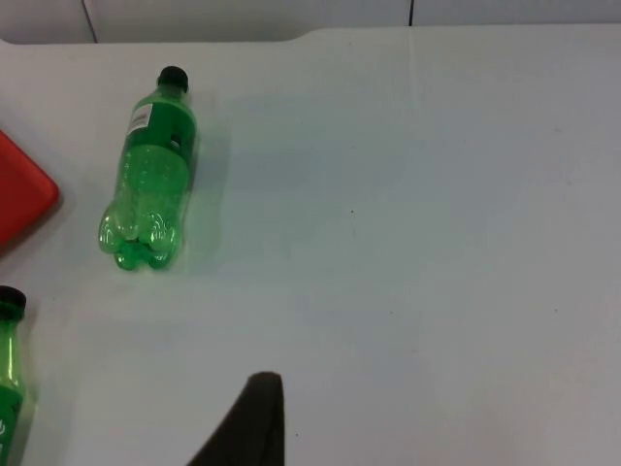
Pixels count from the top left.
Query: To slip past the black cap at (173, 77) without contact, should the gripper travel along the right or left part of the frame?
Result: right
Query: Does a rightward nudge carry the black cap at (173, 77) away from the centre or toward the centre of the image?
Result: toward the centre
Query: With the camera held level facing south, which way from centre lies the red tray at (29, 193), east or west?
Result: east
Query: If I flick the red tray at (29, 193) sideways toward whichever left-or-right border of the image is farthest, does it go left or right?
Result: right
